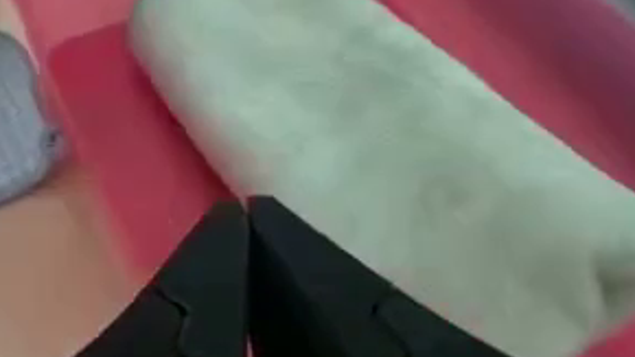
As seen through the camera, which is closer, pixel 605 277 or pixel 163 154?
pixel 605 277

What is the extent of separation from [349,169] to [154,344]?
0.182 metres

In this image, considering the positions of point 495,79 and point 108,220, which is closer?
point 108,220

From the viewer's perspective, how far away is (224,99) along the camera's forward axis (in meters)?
0.259

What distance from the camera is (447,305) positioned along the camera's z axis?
216mm

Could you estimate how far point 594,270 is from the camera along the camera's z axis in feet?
0.708

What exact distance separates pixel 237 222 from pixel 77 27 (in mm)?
217

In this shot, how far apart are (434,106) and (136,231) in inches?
4.57

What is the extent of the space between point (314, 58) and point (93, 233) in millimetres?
105

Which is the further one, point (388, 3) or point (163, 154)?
point (388, 3)

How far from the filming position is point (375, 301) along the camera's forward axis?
0.076m

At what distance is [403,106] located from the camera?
25.6cm

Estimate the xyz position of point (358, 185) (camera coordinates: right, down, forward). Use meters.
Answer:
(0.012, 0.002, 0.239)

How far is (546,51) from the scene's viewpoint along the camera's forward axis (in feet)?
0.983

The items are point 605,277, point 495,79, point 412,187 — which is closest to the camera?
point 605,277

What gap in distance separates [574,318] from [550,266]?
0.051ft

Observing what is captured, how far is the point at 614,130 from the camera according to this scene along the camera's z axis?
282 mm

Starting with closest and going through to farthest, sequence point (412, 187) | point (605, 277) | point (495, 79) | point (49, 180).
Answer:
point (605, 277)
point (412, 187)
point (49, 180)
point (495, 79)

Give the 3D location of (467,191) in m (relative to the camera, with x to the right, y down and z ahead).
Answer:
(0.045, 0.003, 0.238)

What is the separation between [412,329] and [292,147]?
0.179m

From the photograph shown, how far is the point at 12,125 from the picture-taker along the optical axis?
0.900 ft

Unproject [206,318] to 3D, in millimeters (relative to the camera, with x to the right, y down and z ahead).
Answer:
(-11, 13, 68)

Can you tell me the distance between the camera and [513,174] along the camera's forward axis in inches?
9.48
